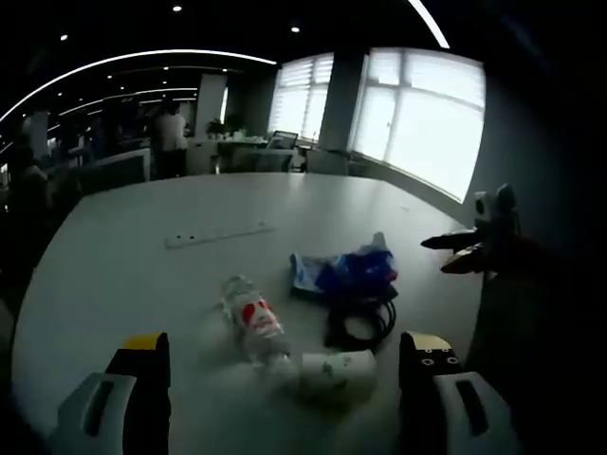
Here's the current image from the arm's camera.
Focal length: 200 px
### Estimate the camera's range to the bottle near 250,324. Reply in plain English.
Somewhere near 24.2 centimetres.

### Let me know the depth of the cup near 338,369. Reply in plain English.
Close to 19.6 centimetres.

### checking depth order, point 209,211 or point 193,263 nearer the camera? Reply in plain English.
That's point 193,263.

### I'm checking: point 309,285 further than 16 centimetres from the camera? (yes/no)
Yes.

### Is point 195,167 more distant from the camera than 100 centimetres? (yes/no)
Yes.

